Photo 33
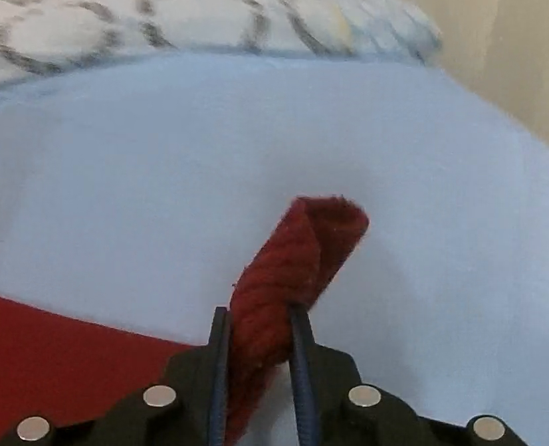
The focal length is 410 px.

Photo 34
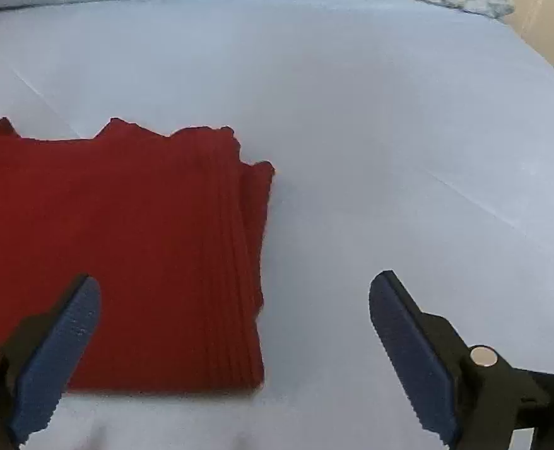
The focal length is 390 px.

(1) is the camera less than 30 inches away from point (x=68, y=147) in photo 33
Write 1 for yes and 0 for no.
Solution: 1
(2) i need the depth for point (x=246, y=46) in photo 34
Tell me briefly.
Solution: I'd estimate 21.1 inches.
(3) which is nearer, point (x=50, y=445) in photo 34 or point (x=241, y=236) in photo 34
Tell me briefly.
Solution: Point (x=50, y=445) in photo 34 is closer to the camera.
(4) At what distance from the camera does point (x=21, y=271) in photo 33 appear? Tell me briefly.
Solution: 9.6 inches from the camera.
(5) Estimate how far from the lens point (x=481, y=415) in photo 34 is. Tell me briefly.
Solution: It's about 2.5 inches away.
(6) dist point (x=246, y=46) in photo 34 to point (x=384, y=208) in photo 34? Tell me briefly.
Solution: Around 13.0 inches.
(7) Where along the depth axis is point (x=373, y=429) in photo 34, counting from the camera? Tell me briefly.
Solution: I'd estimate 9.9 inches.
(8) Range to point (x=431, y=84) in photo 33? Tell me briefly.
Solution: Roughly 22.0 inches from the viewpoint.
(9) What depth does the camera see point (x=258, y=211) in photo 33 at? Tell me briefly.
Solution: That's 12.3 inches.
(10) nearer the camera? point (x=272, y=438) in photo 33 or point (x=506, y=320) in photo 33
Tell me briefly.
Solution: The closer one is point (x=272, y=438) in photo 33.
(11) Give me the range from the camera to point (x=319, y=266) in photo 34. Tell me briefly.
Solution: Maybe 13.1 inches.
